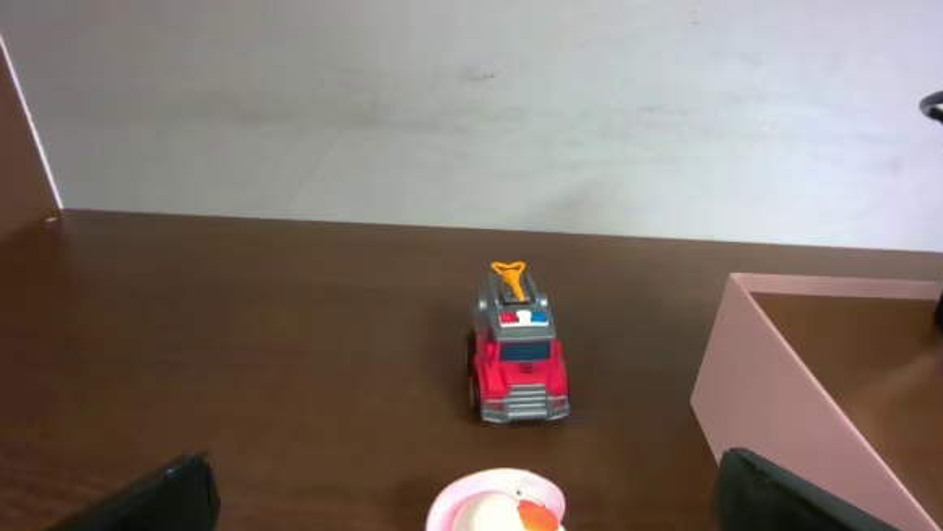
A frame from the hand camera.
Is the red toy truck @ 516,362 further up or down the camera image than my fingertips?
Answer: Up.
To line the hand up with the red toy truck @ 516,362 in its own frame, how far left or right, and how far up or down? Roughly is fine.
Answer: Right 31 mm, down 115 mm.
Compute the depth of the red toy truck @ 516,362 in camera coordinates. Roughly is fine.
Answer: 335 mm.
